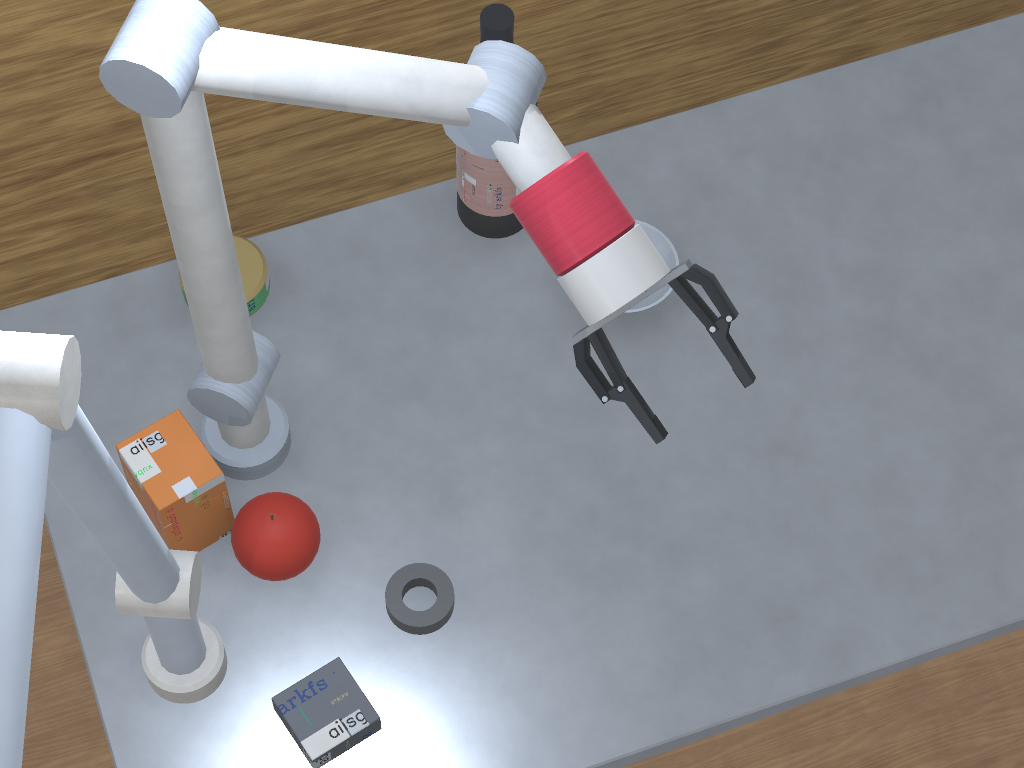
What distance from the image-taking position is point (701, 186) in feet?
7.018

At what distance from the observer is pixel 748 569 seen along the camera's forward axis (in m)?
1.940

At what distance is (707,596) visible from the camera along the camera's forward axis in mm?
1927

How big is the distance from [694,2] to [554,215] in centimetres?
87.9

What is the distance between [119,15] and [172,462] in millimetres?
497

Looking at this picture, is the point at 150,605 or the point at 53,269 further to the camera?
the point at 53,269

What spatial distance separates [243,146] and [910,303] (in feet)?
2.479

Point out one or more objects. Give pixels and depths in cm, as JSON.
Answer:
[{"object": "box", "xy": [326, 713], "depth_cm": 183.8}]

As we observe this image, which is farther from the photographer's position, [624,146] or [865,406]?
[624,146]

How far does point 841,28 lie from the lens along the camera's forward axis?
2.558 metres

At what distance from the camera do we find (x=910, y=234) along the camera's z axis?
83.27 inches

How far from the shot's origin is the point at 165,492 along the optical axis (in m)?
1.839

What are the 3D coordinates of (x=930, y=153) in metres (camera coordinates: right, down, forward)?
(0.425, -0.234, 2.162)

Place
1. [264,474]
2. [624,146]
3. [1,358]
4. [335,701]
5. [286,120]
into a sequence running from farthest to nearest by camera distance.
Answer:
1. [286,120]
2. [624,146]
3. [264,474]
4. [335,701]
5. [1,358]

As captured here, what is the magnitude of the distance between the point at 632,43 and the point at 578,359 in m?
0.873

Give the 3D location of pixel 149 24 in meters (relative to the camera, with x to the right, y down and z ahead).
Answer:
(-0.246, -0.244, 1.446)

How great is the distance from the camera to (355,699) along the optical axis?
6.051 feet

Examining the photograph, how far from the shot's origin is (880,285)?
6.845 ft
